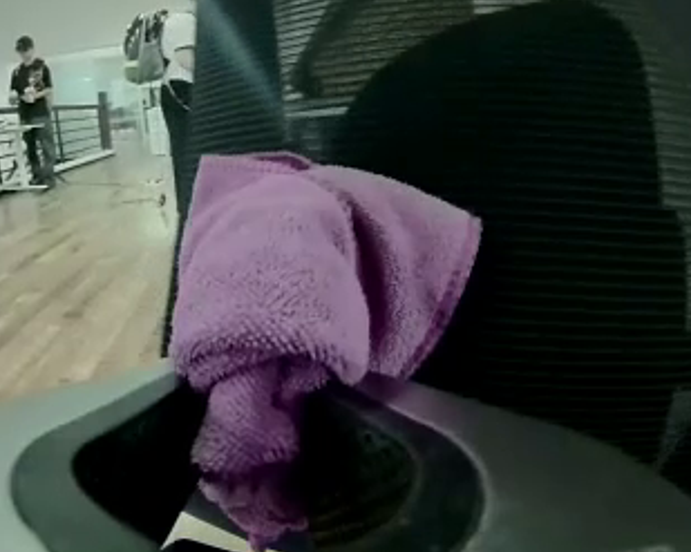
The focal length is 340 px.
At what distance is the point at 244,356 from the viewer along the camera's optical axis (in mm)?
82

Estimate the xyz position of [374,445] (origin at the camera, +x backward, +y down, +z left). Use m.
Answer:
(-0.077, 0.038, -0.008)

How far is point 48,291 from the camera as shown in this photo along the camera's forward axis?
1.176m

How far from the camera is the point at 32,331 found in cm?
94.3

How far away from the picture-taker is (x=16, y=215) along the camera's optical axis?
6.374 ft

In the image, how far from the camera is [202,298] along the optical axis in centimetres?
8.5

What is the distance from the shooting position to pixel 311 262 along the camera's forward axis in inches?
3.59

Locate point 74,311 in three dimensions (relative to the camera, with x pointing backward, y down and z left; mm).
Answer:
(-1107, 199, 1074)

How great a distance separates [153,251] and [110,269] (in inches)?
10.83

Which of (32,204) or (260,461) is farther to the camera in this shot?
(32,204)

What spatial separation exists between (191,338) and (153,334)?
1.212 metres

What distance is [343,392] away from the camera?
86 mm

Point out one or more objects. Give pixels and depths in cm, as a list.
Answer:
- purple cloth [311, 276]: 8.9 cm

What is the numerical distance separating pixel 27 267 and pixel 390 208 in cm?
207.6

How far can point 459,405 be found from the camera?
0.080m

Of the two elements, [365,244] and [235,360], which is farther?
[365,244]

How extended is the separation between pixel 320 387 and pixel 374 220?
55 millimetres

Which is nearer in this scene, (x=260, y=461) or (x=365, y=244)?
(x=260, y=461)
